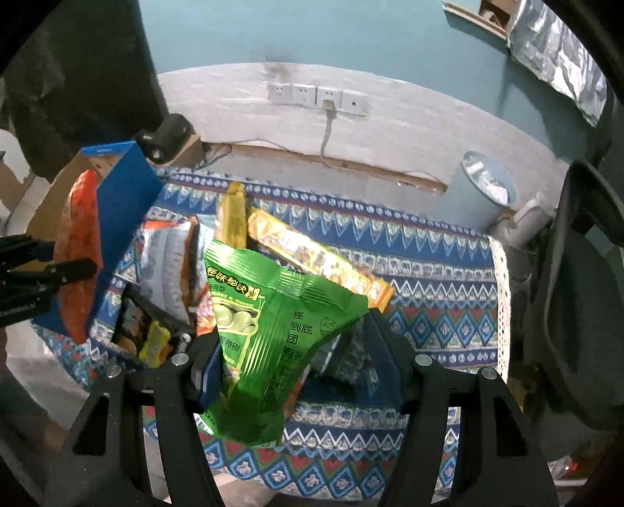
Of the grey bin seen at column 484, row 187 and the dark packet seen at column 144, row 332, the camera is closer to the dark packet.
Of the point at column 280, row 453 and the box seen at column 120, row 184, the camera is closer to the point at column 280, row 453.
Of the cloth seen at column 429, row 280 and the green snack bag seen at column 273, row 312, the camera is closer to the green snack bag.
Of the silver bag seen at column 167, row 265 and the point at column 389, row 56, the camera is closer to the silver bag seen at column 167, row 265.
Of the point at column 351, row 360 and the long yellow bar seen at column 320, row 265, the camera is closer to the point at column 351, row 360.
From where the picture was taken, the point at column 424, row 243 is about 12.7 inches away.
